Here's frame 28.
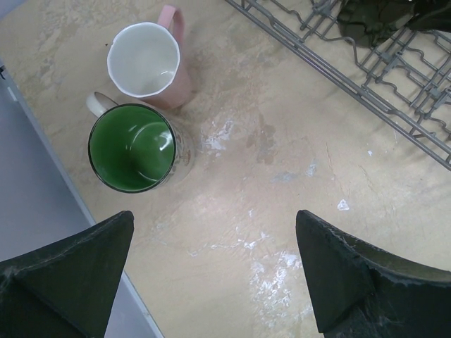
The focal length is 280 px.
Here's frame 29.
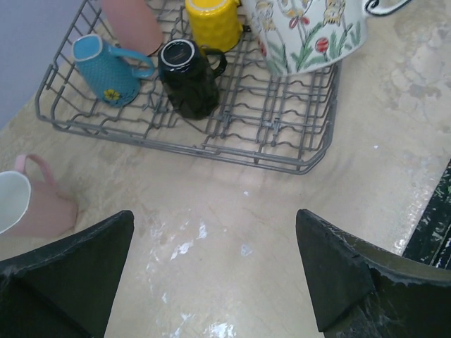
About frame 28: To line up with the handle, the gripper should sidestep left.
